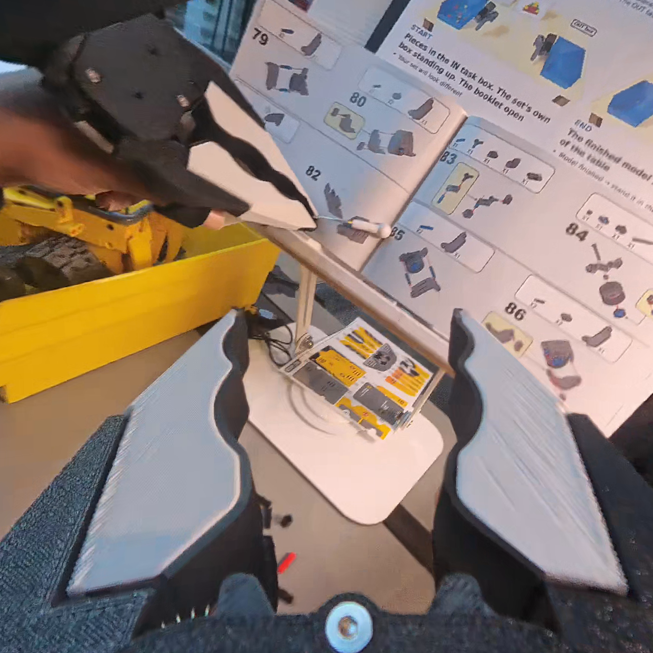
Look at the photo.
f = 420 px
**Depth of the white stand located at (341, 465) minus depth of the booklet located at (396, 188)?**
8 centimeters behind.

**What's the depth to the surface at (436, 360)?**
Close to 27 centimeters.

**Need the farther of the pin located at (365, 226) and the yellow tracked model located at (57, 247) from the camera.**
That's the yellow tracked model.

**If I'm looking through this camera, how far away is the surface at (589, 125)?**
About 26 centimeters from the camera.

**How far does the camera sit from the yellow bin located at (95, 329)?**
I'd estimate 33 centimeters.

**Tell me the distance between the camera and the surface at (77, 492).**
Close to 7 centimeters.

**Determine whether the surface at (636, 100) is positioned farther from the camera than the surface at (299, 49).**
No

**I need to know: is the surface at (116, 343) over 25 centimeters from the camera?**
Yes

